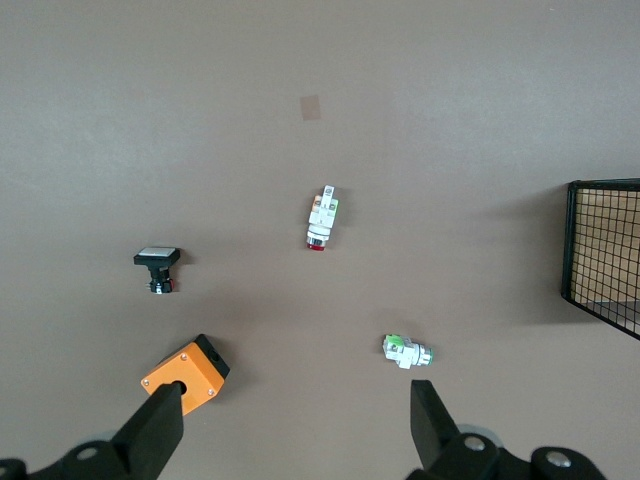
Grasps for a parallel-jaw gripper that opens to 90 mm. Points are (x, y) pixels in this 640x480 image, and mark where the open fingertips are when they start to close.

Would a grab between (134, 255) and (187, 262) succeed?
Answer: Yes

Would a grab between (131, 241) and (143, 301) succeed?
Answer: No

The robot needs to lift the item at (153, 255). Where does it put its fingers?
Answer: [[143, 276], [187, 247]]

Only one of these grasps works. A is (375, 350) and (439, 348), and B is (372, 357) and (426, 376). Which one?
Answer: A

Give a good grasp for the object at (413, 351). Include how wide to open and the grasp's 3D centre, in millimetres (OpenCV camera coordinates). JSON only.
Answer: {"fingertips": [[394, 370], [417, 327]], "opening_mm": 70, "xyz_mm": [114, 144, 532]}

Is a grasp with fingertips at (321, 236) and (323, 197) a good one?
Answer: No

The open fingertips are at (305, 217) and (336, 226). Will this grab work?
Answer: Yes

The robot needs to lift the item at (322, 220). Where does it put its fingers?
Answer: [[303, 211], [340, 222]]

